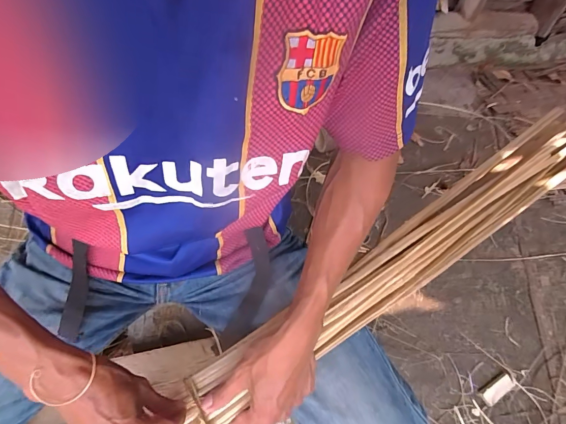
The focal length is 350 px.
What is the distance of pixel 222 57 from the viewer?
21.0 centimetres

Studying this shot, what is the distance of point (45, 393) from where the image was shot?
31.7 cm

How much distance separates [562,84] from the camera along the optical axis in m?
1.211

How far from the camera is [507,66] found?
3.951 ft

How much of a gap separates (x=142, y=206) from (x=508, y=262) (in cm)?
87.6

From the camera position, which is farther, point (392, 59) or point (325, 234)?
point (325, 234)

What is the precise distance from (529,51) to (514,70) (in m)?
0.079

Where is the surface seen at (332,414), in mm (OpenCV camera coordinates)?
(58, 240, 429)

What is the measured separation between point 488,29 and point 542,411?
3.677 ft

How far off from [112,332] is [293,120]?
0.396 metres

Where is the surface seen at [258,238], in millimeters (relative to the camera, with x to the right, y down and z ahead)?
(-32, 33, 446)

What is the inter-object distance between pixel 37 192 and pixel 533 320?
0.935 metres

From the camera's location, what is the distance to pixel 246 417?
1.262 feet

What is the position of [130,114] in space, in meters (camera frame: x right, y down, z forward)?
(-0.098, -0.062, 0.220)

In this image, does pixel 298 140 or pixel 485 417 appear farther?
pixel 485 417

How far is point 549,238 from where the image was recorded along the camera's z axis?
92.0cm

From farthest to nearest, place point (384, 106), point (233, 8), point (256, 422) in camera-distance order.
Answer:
point (256, 422)
point (384, 106)
point (233, 8)

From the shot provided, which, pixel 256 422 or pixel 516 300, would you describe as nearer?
pixel 256 422

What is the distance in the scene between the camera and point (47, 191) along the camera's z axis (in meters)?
0.263

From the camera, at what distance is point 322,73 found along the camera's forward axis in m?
0.252

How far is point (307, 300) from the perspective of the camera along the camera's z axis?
365mm

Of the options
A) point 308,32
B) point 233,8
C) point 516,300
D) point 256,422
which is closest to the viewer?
point 233,8

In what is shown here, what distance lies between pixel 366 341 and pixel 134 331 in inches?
14.58
